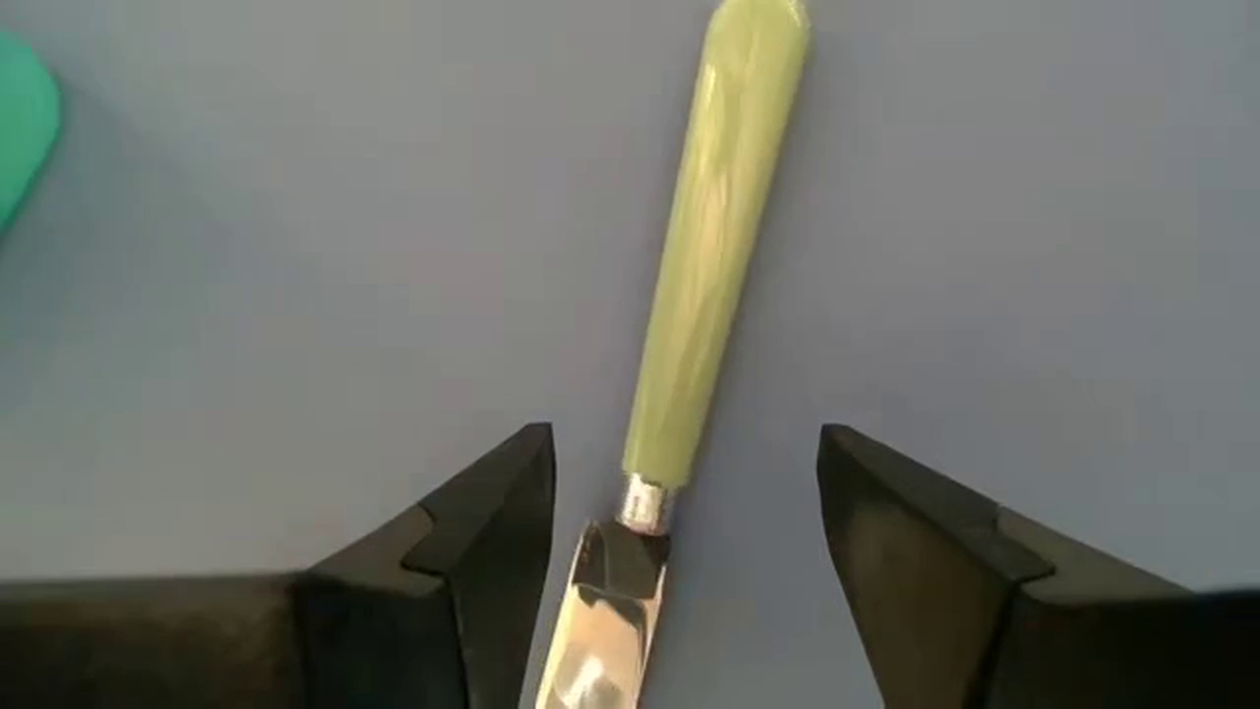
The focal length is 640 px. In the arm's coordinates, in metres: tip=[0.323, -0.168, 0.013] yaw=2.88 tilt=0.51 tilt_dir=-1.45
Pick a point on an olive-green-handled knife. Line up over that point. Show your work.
Olive-green-handled knife: at (701, 257)
Going straight down, the gripper lands at: (694, 454)
Offset right in the picture ≈ 0.002 m
Offset up in the picture ≈ 0.037 m
Picture right, in the arm's axes = (cos(yaw), sin(yaw)) = (cos(2.88), sin(2.88)) = (-0.966, 0.259)
Picture up, in the arm's axes = (-sin(yaw), cos(yaw)) = (-0.259, -0.966)
Move = offset right × picture right + offset up × picture up = 0.002 × (-0.966, 0.259) + 0.037 × (-0.259, -0.966) = (-0.012, -0.035) m
New position = tip + move = (0.323, -0.168) + (-0.012, -0.035) = (0.311, -0.203) m
Length of the move = √((-0.012)² + (-0.035)²) = 0.037 m
Already lined up (within 0.02 m)? 0.037 ≥ 0.02, so no
